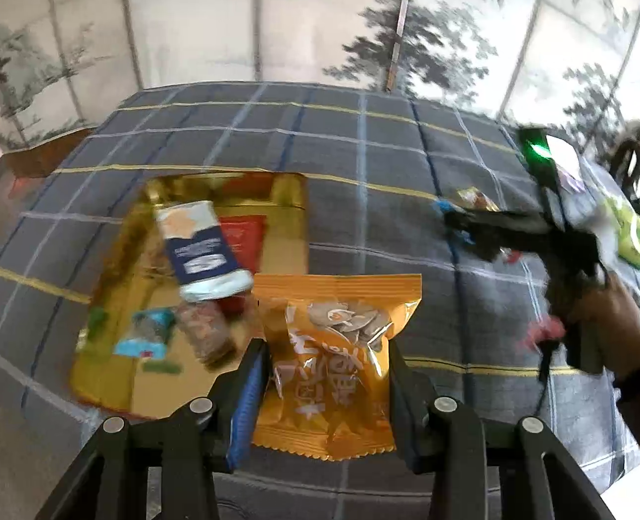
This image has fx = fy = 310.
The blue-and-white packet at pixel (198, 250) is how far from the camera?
~24.1 cm
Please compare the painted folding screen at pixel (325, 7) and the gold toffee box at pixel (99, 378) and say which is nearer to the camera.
the gold toffee box
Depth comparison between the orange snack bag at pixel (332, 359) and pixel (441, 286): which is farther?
pixel (441, 286)
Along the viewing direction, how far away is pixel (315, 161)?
~38.9 cm
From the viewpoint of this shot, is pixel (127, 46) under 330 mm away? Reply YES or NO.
NO
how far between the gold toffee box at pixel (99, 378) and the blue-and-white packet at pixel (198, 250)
~14.1 cm
